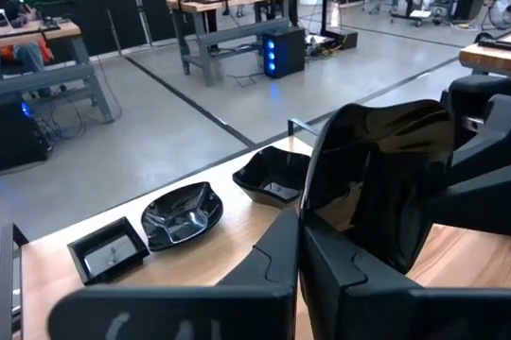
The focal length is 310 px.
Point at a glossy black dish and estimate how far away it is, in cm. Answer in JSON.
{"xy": [184, 212], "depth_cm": 36.0}
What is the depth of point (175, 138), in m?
2.58
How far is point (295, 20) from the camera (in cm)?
373.1
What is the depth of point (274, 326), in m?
0.04
